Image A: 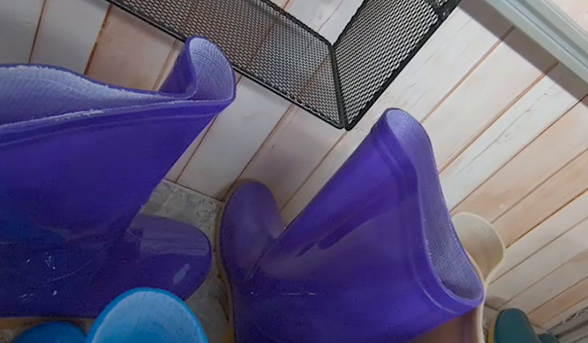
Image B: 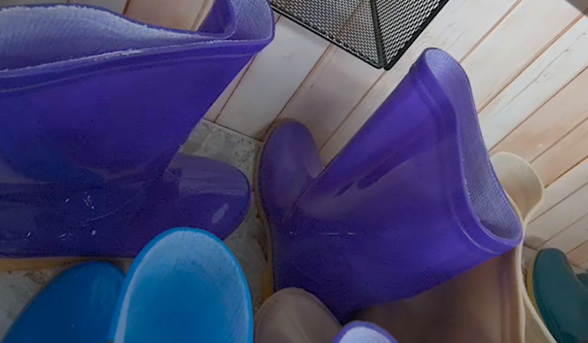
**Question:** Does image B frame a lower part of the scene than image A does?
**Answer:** Yes.

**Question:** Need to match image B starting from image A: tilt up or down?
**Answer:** Down.

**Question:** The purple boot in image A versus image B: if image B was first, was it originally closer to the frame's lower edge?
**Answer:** No.

